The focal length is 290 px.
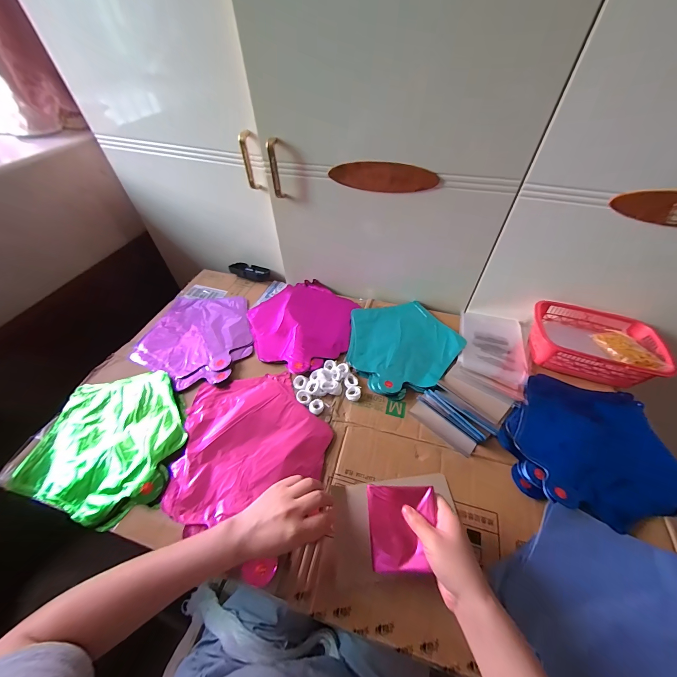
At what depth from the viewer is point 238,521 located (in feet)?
1.15

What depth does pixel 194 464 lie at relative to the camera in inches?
17.80

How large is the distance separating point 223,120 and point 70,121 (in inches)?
37.32

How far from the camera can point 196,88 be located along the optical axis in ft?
4.89

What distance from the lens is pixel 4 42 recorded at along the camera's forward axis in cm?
77.6

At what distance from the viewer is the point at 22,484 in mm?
445

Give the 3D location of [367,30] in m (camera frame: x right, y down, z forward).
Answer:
(0.054, -0.565, 0.527)

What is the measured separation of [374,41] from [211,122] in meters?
1.47

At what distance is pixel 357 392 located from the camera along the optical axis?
0.53 metres

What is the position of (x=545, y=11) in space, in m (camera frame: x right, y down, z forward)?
(0.343, -0.542, 0.476)

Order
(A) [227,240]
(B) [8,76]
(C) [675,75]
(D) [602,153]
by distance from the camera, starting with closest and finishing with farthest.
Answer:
1. (C) [675,75]
2. (D) [602,153]
3. (B) [8,76]
4. (A) [227,240]

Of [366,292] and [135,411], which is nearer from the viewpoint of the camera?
[135,411]

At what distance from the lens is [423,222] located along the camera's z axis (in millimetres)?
640

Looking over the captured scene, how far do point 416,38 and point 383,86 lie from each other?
9.0cm

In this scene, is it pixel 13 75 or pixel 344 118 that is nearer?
pixel 344 118

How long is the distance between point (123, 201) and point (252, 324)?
2.733 feet

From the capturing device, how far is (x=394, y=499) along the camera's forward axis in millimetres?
382

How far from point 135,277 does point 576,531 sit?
1.28 m

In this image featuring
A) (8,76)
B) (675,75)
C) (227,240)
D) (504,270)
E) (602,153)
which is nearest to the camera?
(675,75)

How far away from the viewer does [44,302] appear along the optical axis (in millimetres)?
808

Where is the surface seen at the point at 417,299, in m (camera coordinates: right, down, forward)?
(0.196, -0.096, 0.711)

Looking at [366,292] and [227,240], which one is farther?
[227,240]

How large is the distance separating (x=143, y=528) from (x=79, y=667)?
0.17 m
